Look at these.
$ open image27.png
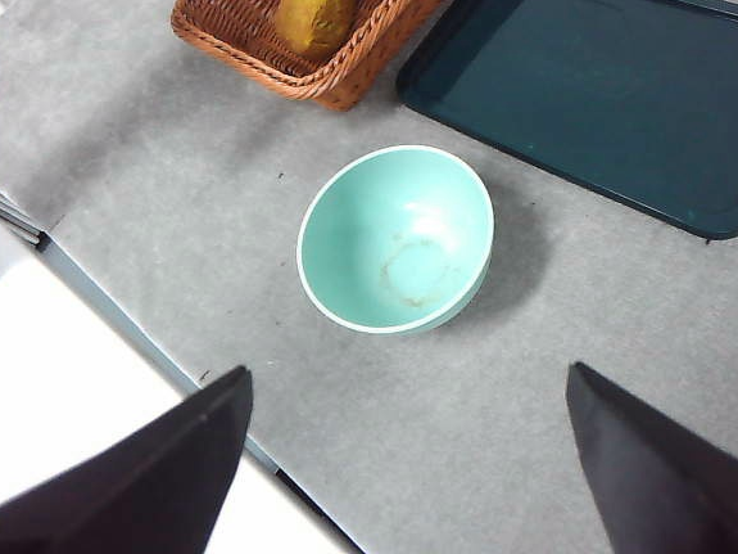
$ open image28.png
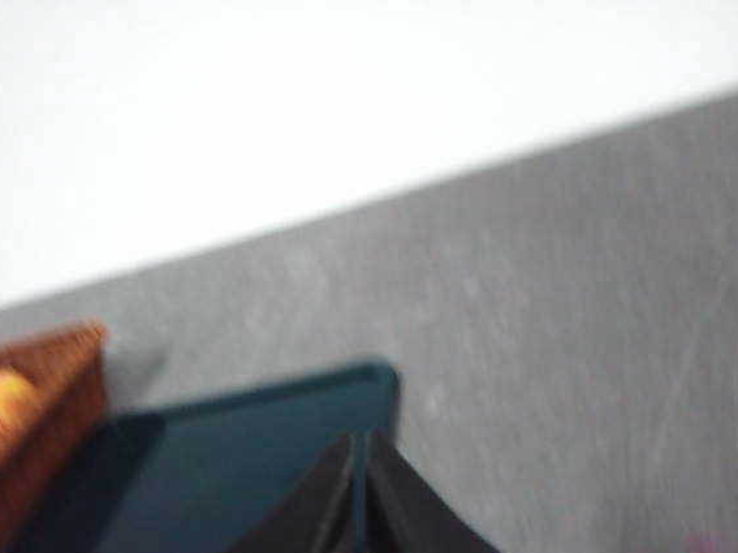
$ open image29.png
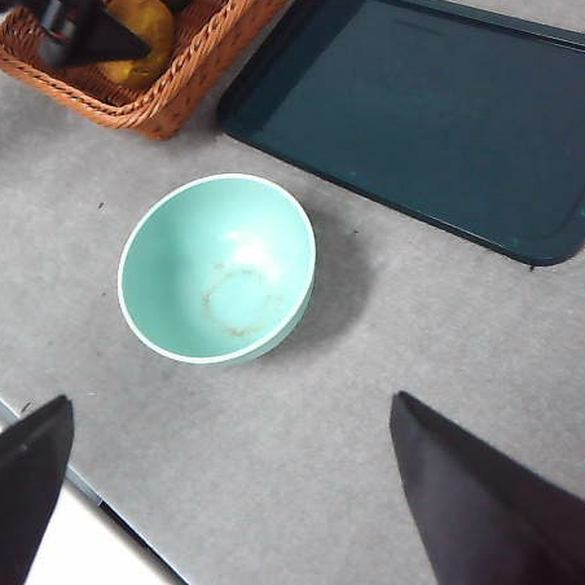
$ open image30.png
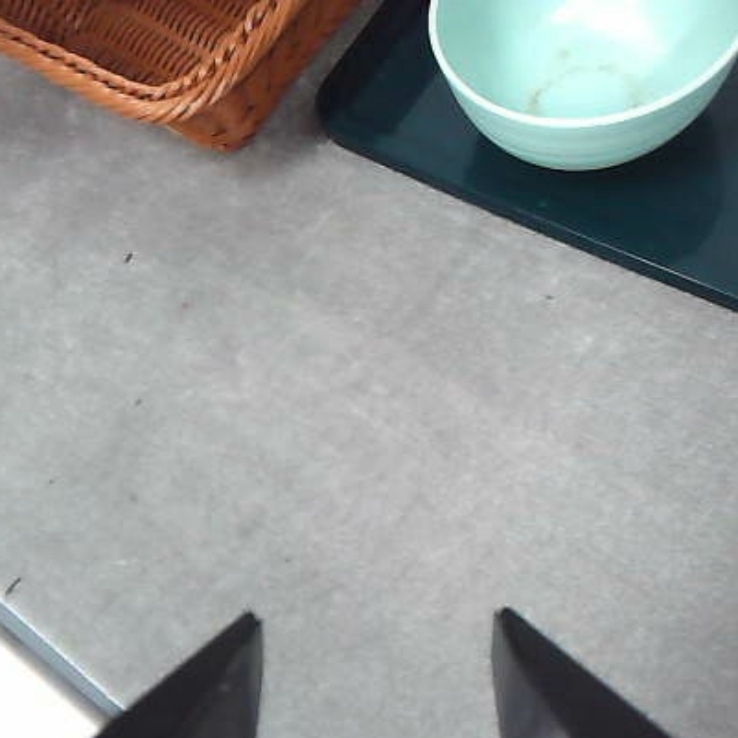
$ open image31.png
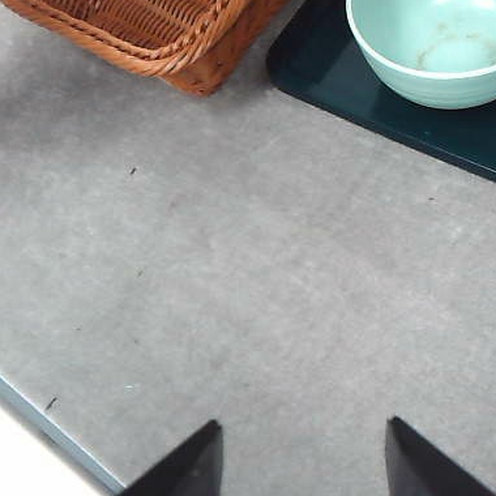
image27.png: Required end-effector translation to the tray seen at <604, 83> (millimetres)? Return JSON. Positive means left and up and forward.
{"left_mm": -133, "up_mm": 30, "forward_mm": 304}

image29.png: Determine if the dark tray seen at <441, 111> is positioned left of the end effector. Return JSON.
{"estimate": false}

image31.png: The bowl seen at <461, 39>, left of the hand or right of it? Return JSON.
{"estimate": "right"}

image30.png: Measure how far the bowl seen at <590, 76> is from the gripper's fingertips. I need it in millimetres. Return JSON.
{"estimate_mm": 319}

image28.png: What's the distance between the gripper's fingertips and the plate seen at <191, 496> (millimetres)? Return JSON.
{"estimate_mm": 289}

